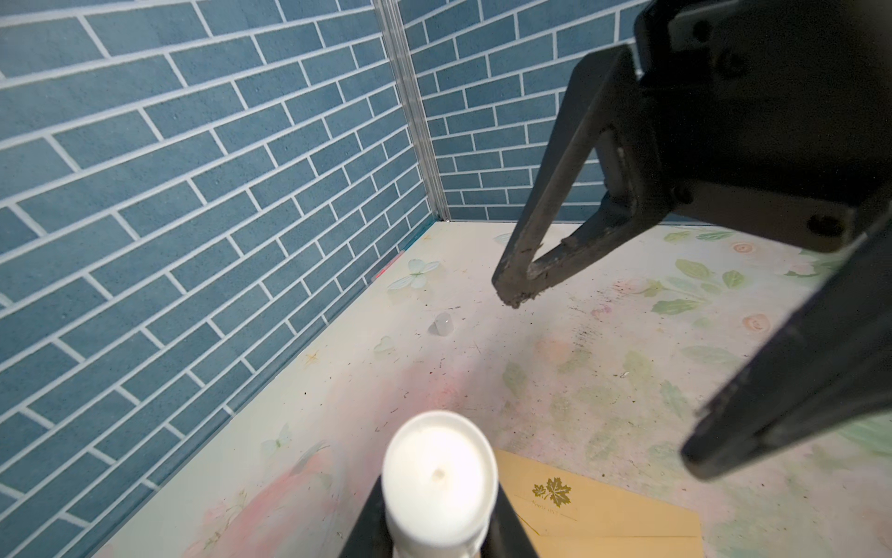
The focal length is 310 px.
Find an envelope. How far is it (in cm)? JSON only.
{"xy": [580, 516], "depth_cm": 27.3}
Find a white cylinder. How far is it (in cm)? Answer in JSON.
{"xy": [438, 471], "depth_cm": 6.4}
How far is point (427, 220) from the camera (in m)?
0.83
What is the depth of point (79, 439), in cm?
38.5
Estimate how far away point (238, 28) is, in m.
0.45
